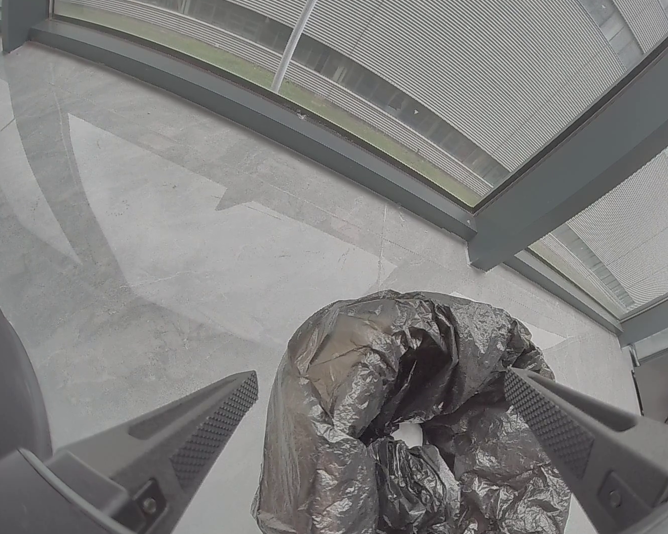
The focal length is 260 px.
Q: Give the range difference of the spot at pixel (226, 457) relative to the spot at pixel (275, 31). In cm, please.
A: About -13.3 cm
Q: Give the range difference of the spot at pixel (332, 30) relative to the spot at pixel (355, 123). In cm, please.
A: About -14.8 cm
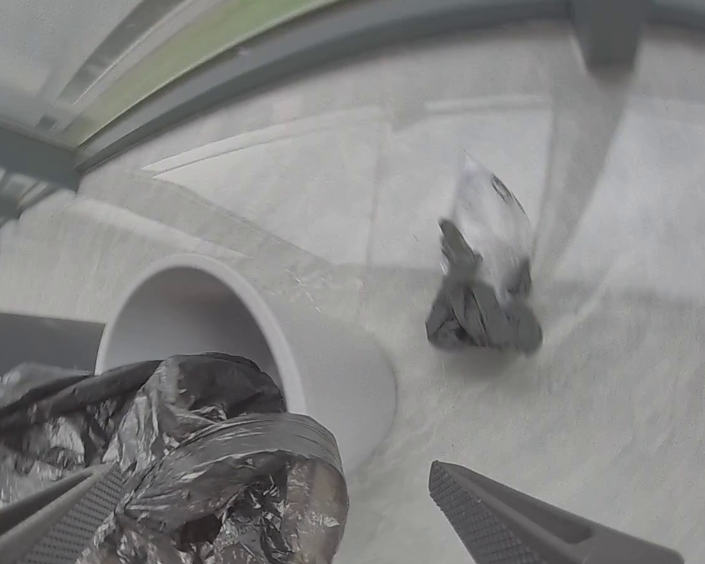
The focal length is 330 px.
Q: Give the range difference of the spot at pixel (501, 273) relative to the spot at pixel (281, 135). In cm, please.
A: About -20.6 cm
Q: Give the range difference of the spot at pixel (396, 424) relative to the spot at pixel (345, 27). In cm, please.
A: About -5.6 cm
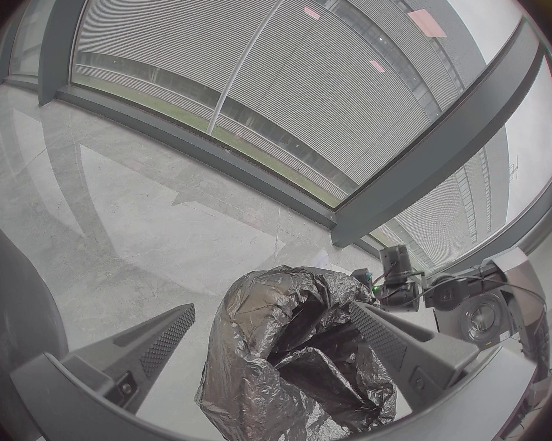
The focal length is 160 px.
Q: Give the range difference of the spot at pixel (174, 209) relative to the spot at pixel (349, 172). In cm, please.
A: About -22.3 cm
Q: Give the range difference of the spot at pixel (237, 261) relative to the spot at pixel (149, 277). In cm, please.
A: About 12.8 cm
